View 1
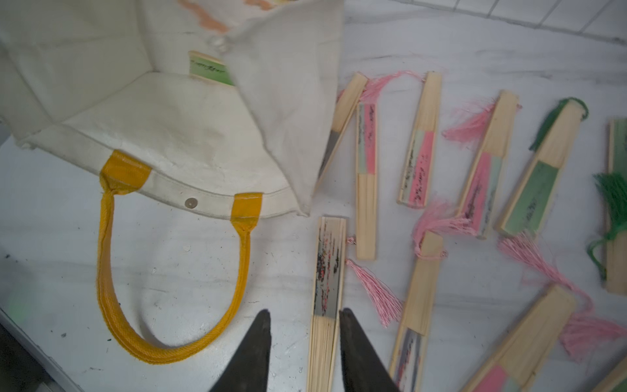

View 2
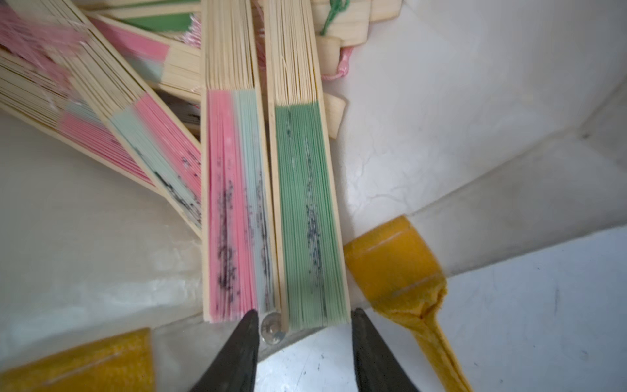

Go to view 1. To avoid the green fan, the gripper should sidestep right.
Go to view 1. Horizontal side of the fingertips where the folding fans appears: right
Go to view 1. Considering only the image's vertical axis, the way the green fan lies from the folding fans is up.
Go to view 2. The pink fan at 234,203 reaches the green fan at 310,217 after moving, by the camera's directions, 37 mm right, 7 mm down and 4 mm forward.
